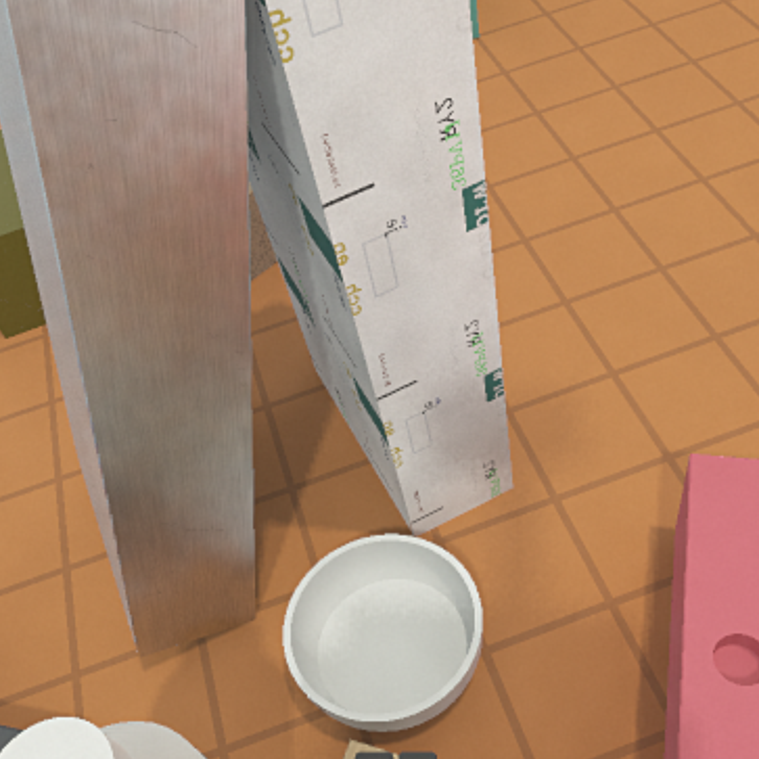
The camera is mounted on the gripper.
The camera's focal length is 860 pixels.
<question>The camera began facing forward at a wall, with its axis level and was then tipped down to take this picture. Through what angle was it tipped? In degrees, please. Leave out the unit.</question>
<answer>48</answer>
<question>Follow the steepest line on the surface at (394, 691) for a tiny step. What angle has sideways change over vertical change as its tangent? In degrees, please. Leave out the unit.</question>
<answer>90</answer>
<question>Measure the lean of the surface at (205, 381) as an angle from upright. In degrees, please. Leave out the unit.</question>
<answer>0</answer>
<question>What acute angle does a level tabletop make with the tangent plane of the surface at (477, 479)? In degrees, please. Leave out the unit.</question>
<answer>90</answer>
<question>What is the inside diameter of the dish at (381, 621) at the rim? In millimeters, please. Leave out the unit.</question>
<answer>63</answer>
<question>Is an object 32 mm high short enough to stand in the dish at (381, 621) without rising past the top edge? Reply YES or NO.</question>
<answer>NO.</answer>
